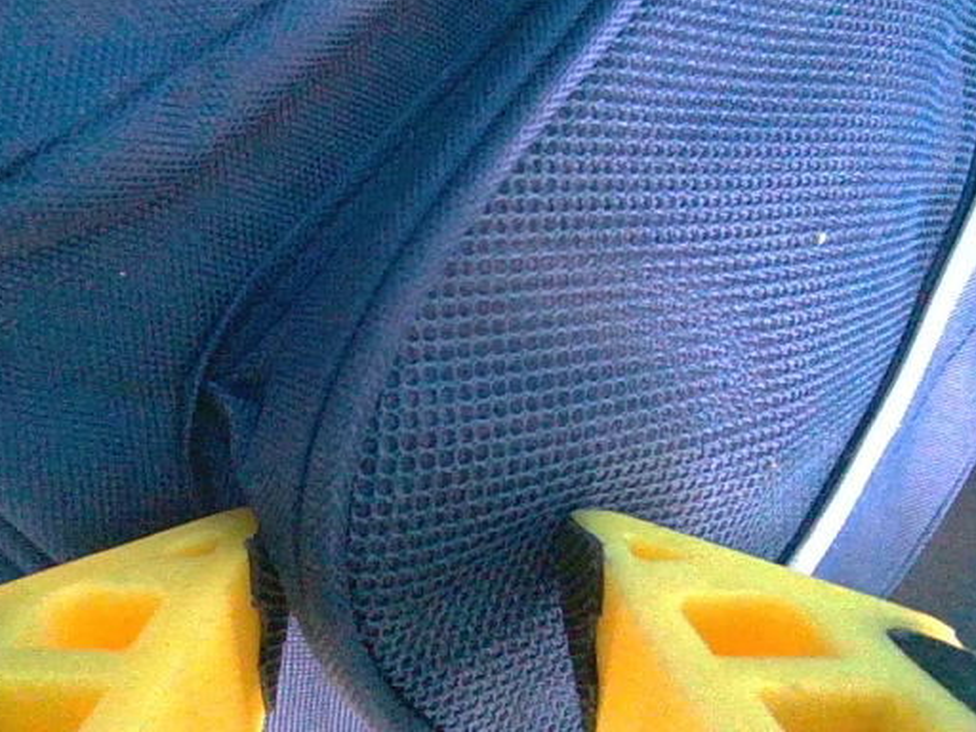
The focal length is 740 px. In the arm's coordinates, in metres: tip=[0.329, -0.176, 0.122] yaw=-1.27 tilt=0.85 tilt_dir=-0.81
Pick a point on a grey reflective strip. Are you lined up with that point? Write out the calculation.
Grey reflective strip: at (839, 504)
Spot straight below the gripper: (423, 546)
Gap right in the picture ≈ 0.073 m
Gap up in the picture ≈ -0.010 m, ignoring height (the point only appears above the landing spot because of the viewpoint)
Picture right, in the arm's axes = (cos(yaw), sin(yaw)) = (cos(-1.27), sin(-1.27)) = (0.296, -0.955)
Picture up, in the arm's axes = (-sin(yaw), cos(yaw)) = (0.955, 0.296)
Move = gap right * picture right + gap up * picture up = 0.073 * (0.296, -0.955) + (-0.010) * (0.955, 0.296) = (0.012, -0.073) m
Goal = tip + move = (0.329, -0.176) + (0.012, -0.073) = (0.341, -0.249) m
Length of the move = sqrt(0.012^2 + (-0.073)^2) = 0.074 m
Lined up (within 0.02 m)? 0.074 >= 0.02, so no
